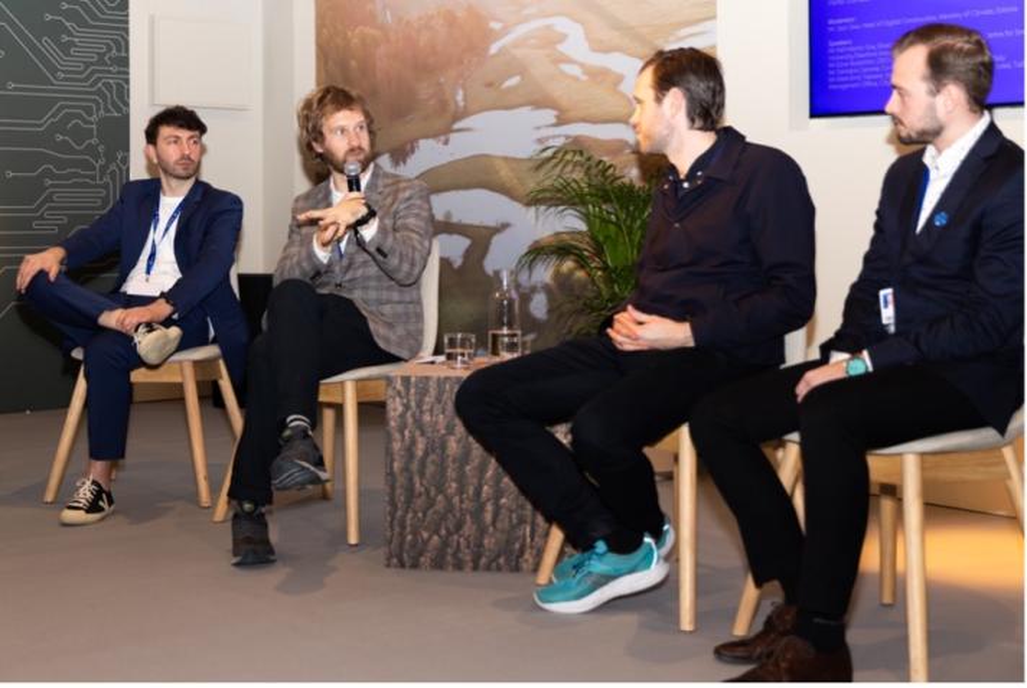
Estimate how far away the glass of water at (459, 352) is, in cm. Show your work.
Edges: (459, 331), (459, 367)
True size: about 9.4 cm
Apparent size = 367 - 331 = 36 px
Focal length: about 1550 px
Distance from the camera = focal length * true size / apparent size = 1550 * 9.4 / 36 = 404.7 cm
